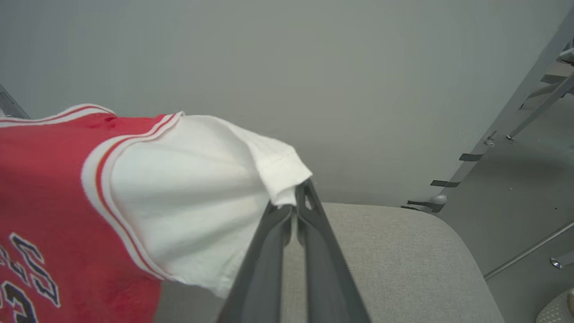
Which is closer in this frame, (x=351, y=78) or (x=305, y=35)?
(x=305, y=35)

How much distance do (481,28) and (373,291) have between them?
0.43m

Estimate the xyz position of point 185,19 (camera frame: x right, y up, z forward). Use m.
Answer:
(-0.160, 0.221, 0.340)

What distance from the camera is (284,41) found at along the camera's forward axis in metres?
0.35

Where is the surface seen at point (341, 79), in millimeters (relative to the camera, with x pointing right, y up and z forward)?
(96, 143, 390)

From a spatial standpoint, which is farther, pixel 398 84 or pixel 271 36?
pixel 398 84

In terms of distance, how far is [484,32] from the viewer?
0.34 meters

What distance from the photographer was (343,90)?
40.5 cm

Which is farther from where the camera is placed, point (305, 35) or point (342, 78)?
point (342, 78)

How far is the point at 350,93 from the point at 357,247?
0.27m

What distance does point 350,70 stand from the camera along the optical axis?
14.91 inches

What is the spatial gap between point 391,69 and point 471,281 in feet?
1.17

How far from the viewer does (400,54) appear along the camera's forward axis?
357 mm

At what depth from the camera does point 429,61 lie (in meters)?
0.36

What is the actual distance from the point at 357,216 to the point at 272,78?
0.945ft

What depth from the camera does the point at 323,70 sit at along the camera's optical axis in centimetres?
38.2

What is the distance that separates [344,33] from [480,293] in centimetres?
43.7

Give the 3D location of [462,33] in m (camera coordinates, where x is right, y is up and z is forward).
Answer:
(0.276, 0.200, 0.336)

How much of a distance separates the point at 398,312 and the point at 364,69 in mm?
368

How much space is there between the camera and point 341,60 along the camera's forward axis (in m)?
0.37

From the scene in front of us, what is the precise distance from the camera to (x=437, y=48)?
349 mm
